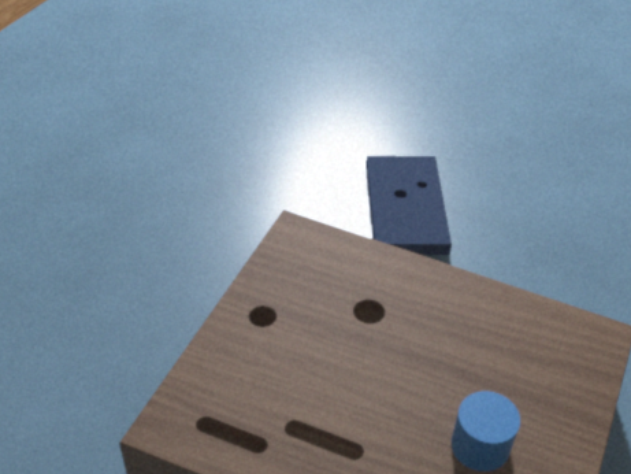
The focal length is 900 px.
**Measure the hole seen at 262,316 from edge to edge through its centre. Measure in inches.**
0.5 in

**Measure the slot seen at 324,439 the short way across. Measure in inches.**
0.3 in

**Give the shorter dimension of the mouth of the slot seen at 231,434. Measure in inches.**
0.3 in

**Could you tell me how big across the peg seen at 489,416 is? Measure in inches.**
1.0 in

